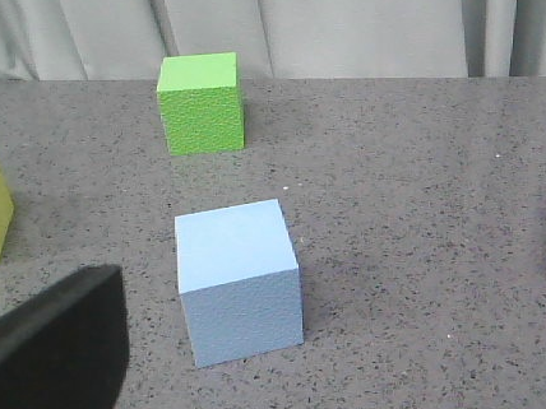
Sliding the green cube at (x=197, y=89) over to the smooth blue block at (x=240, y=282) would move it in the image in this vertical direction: down.
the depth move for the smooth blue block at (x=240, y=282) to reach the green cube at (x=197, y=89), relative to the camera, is farther
